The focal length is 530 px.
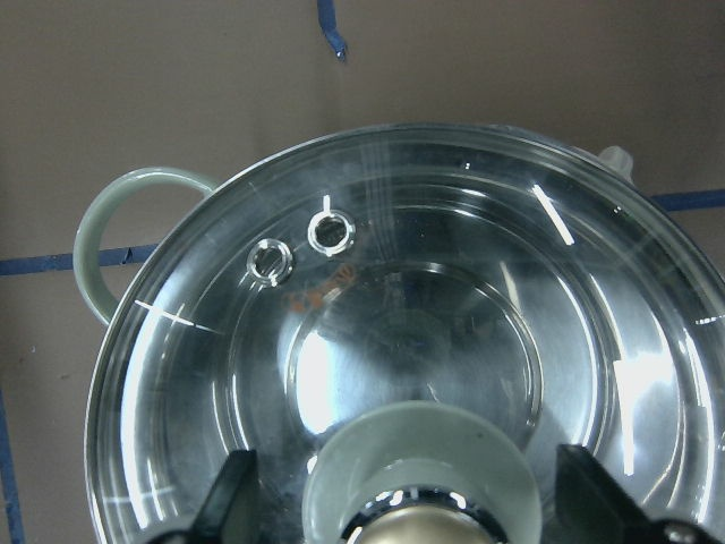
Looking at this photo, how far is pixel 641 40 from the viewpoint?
29.5 cm

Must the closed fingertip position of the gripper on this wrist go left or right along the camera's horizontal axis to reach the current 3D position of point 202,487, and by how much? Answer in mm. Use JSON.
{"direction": "left", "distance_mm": 78}

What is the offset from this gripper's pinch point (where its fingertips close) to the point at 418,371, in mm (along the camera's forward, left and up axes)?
(95, -14, 10)

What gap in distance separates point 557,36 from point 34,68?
31.2 cm

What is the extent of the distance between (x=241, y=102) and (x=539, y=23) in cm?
17.7

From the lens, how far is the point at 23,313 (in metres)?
0.33

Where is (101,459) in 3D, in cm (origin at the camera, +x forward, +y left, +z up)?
(19.2, 9.6, -6.9)

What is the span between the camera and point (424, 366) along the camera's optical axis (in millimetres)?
255

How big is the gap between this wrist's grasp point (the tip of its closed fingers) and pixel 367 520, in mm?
34

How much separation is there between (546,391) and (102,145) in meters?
0.29

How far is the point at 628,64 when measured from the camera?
0.30 m

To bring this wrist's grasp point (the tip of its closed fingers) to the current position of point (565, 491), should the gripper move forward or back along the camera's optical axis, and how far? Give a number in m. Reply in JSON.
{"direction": "back", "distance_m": 0.020}

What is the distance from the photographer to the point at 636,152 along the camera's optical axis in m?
0.30

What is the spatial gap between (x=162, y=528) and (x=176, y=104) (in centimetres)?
23.2

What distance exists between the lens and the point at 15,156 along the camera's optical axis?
32.6cm

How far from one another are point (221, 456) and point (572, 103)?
0.858ft

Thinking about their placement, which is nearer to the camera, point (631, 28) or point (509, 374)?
point (509, 374)

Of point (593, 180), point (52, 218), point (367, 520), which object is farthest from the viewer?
point (52, 218)

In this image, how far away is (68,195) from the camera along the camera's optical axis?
32.6cm

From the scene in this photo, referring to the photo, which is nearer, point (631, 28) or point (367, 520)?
point (367, 520)

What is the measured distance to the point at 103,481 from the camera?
0.19 metres

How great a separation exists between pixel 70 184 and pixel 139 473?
0.21 metres

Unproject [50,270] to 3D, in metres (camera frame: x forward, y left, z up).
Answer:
(0.331, 0.198, 0.001)

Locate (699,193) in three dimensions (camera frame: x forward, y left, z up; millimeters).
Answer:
(299, -191, 45)

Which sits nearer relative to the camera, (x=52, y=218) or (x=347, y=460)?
(x=347, y=460)

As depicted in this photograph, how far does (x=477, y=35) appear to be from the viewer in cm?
30.1

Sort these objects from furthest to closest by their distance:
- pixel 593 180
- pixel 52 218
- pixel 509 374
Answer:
1. pixel 52 218
2. pixel 509 374
3. pixel 593 180
